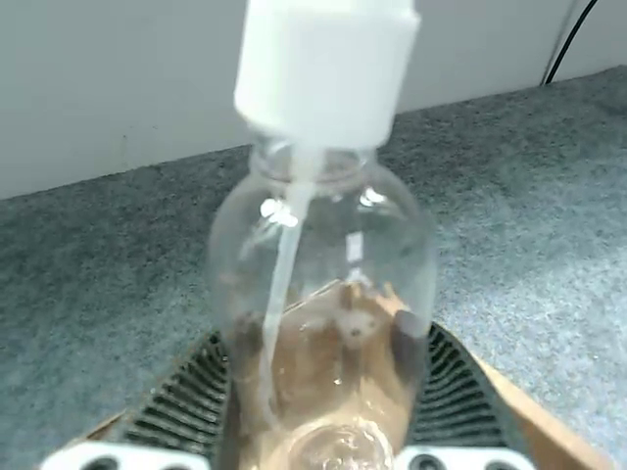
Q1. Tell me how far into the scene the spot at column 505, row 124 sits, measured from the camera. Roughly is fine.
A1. approximately 31 cm

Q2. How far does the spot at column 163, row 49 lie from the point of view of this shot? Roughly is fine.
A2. approximately 25 cm

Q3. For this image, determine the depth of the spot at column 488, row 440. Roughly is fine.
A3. approximately 8 cm

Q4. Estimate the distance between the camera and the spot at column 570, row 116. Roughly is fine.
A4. approximately 31 cm

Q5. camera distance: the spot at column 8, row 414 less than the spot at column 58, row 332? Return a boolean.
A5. true

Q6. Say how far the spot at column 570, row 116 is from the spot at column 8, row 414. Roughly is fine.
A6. approximately 36 cm

